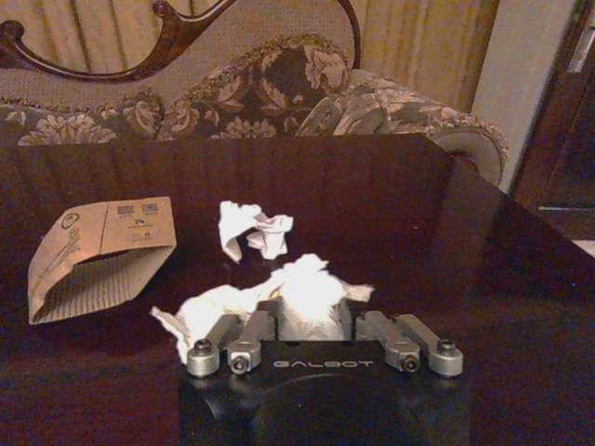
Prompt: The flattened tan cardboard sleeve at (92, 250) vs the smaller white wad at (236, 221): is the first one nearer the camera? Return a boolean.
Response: true

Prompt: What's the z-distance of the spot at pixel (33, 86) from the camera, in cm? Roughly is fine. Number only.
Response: 139

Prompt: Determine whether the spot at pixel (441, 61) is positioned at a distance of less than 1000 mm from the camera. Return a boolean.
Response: false

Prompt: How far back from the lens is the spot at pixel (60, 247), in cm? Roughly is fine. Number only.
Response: 22

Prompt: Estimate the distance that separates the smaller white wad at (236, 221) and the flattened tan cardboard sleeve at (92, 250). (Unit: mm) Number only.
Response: 99

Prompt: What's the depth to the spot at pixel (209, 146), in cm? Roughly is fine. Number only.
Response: 48

